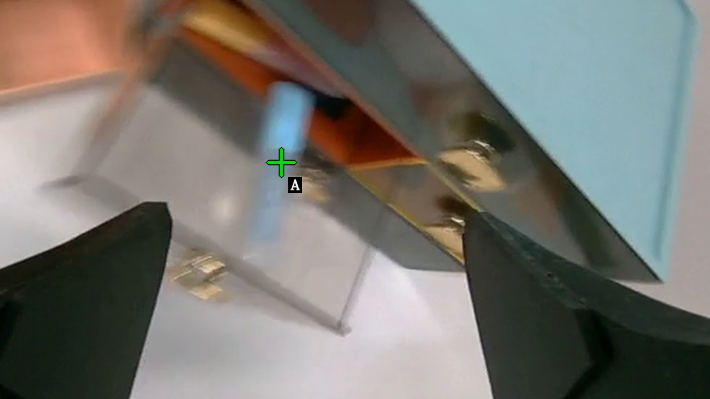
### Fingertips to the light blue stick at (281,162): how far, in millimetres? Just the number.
198

